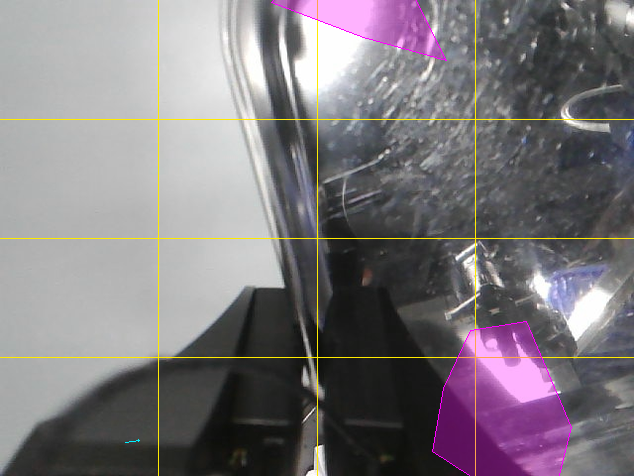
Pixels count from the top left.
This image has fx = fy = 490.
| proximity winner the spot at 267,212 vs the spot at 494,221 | spot at 494,221 |
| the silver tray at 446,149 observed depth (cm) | 15 |
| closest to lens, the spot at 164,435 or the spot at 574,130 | spot at 164,435 |
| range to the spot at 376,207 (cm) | 15 |
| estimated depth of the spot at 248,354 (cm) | 9 |
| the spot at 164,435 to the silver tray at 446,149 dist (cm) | 12 |
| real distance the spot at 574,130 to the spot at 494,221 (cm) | 4 |
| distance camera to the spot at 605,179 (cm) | 16 |
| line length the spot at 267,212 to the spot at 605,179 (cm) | 12 |
